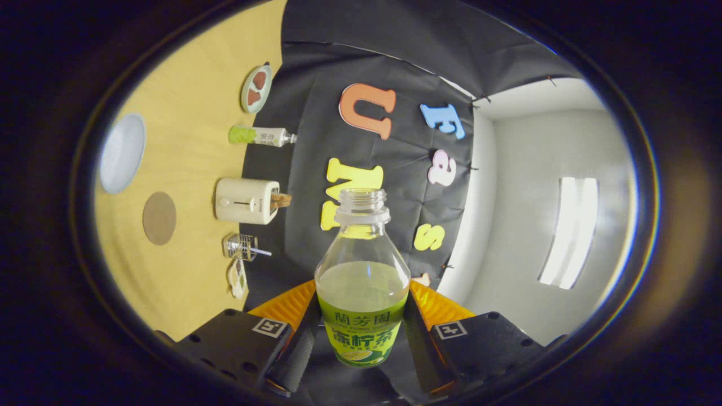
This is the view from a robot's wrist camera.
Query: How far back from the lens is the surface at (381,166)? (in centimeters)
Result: Its depth is about 89.8 cm.
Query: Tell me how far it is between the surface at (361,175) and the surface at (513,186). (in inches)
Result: Estimated: 55.6 in.
